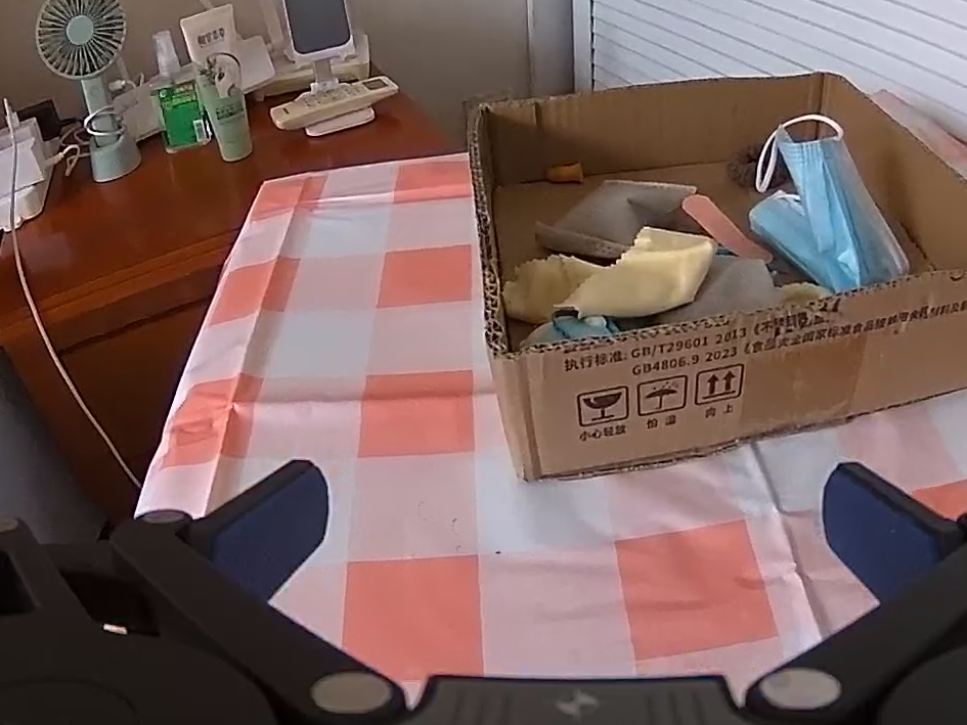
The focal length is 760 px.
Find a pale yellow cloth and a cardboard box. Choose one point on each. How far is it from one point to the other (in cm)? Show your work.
Pale yellow cloth: at (661, 272), depth ≈ 35.2 cm
Cardboard box: at (661, 393), depth ≈ 30.5 cm
Gap across the image ≈ 5.0 cm
Depth gap = 35.2 - 30.5 = 4.7 cm
Distance = √(gap across the image² + depth gap²) = √(5.0² + 4.7²) = 6.9 cm
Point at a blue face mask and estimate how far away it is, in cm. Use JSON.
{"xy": [831, 226], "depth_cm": 37.1}
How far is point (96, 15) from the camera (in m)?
0.633
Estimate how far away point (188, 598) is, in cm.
7.1
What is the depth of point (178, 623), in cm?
7.0
